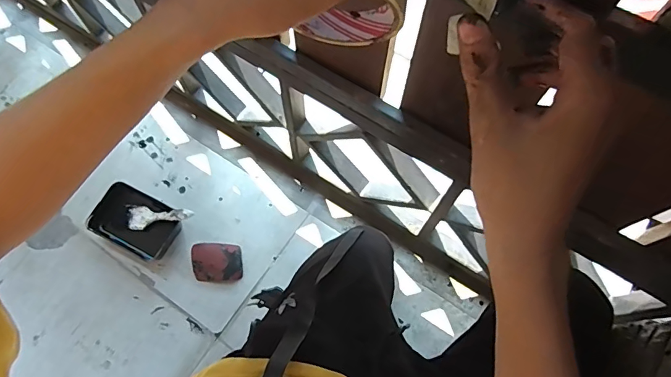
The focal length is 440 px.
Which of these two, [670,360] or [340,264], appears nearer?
[670,360]

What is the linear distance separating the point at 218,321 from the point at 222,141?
401mm

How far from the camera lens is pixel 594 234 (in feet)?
1.771

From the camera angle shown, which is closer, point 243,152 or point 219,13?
point 219,13

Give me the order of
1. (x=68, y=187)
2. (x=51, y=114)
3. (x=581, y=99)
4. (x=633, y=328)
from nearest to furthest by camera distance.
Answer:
1. (x=581, y=99)
2. (x=51, y=114)
3. (x=68, y=187)
4. (x=633, y=328)

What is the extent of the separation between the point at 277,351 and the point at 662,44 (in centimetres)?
47.8

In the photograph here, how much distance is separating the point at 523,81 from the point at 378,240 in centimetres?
54.7

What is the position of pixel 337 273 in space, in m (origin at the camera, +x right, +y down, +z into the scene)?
(0.002, 0.132, 0.679)

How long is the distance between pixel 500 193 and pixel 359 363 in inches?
15.08

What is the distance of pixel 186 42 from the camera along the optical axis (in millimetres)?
228

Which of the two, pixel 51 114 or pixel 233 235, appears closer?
pixel 51 114

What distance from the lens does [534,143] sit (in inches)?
9.01

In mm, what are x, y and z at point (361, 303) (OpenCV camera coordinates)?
(37, 168, 636)

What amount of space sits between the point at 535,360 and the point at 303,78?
1.512ft

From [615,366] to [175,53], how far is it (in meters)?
0.599

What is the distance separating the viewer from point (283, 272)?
2.940 feet

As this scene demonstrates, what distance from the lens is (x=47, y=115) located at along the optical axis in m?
0.249

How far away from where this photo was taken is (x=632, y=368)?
50.7 cm

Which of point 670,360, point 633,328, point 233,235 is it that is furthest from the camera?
point 233,235

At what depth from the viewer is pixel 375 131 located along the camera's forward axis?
2.075ft

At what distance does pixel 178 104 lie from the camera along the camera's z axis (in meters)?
1.037

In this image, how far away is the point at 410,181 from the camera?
70.7 cm

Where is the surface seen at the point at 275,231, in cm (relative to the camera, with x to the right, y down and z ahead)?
(-12.8, 9.2, 93.2)
